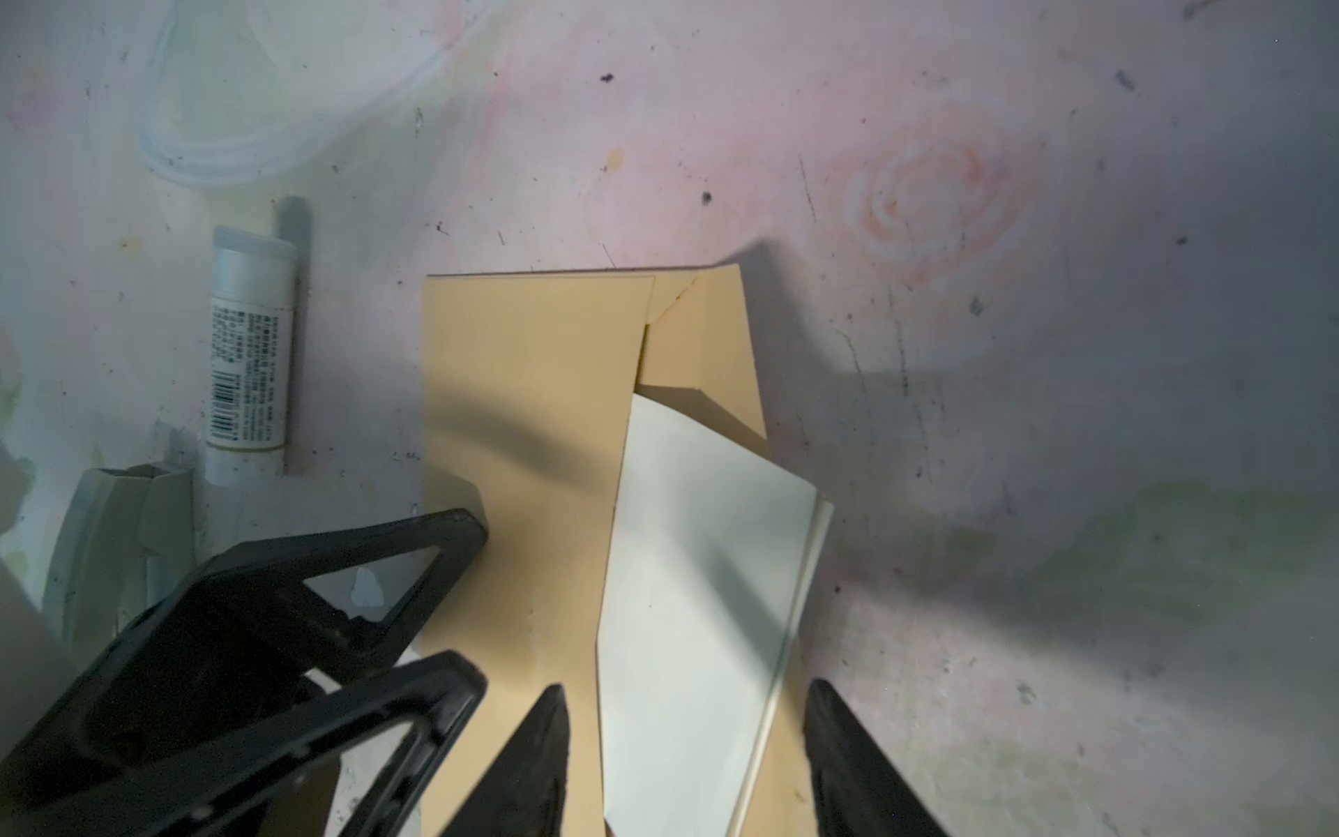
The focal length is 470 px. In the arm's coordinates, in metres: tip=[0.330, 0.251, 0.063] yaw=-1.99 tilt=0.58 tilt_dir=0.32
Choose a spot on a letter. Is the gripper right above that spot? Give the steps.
Letter: pixel (695, 580)
Where the gripper would land: (719, 645)
Gap right in the picture ≈ -0.008 m
Gap up in the picture ≈ 0.013 m
Picture right, in the arm's axes = (cos(yaw), sin(yaw)) = (cos(-1.99), sin(-1.99)) = (-0.407, -0.913)
Picture up, in the arm's axes = (-sin(yaw), cos(yaw)) = (0.913, -0.407)
Move = gap right × picture right + gap up × picture up = -0.008 × (-0.407, -0.913) + 0.013 × (0.913, -0.407) = (0.015, 0.002) m
Goal = tip + move = (0.330, 0.251) + (0.015, 0.002) = (0.345, 0.253) m
Distance to move = √(0.015² + 0.002²) = 0.015 m
Lined up (within 0.02 m)? 0.015 < 0.02, so yes
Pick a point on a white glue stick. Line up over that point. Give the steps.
White glue stick: pixel (245, 340)
Where the gripper would land: (719, 645)
Gap right in the picture ≈ -0.194 m
Gap up in the picture ≈ 0.082 m
Picture right, in the arm's axes = (cos(yaw), sin(yaw)) = (cos(-1.99), sin(-1.99)) = (-0.407, -0.913)
Picture up, in the arm's axes = (-sin(yaw), cos(yaw)) = (0.913, -0.407)
Move = gap right × picture right + gap up × picture up = -0.194 × (-0.407, -0.913) + 0.082 × (0.913, -0.407) = (0.154, 0.144) m
Goal = tip + move = (0.330, 0.251) + (0.154, 0.144) = (0.484, 0.395) m
Distance to move = √(0.154² + 0.144²) = 0.211 m
Lined up to begin with (within 0.02 m)? 0.211 ≥ 0.02, so no
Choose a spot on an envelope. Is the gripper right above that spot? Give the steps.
Envelope: pixel (521, 406)
Where the gripper would land: (719, 645)
Gap right in the picture ≈ -0.077 m
Gap up in the picture ≈ 0.058 m
Picture right, in the arm's axes = (cos(yaw), sin(yaw)) = (cos(-1.99), sin(-1.99)) = (-0.407, -0.913)
Picture up, in the arm's axes = (-sin(yaw), cos(yaw)) = (0.913, -0.407)
Move = gap right × picture right + gap up × picture up = -0.077 × (-0.407, -0.913) + 0.058 × (0.913, -0.407) = (0.084, 0.047) m
Goal = tip + move = (0.330, 0.251) + (0.084, 0.047) = (0.414, 0.298) m
Distance to move = √(0.084² + 0.047²) = 0.096 m
Lined up (within 0.02 m)? 0.096 ≥ 0.02, so no
